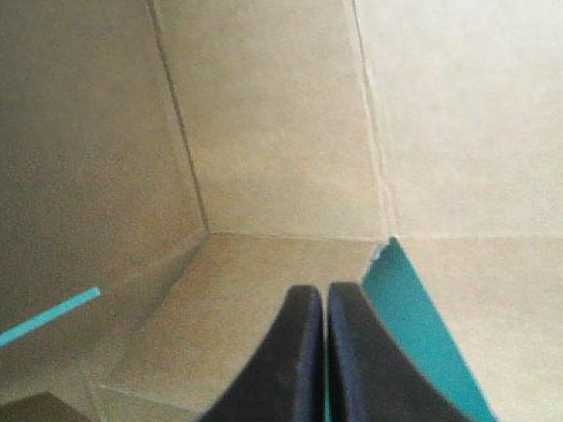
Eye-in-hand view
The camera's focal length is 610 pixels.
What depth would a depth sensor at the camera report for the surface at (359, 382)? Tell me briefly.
Approximately 8.3 centimeters.
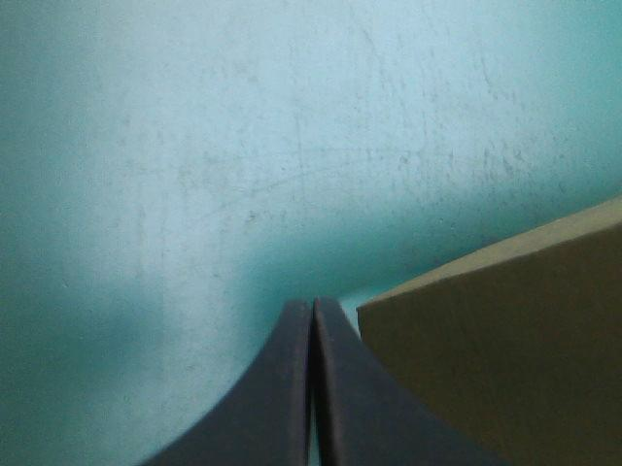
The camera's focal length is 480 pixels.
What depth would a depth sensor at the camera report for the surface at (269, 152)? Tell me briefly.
Approximately 27.6 centimeters.
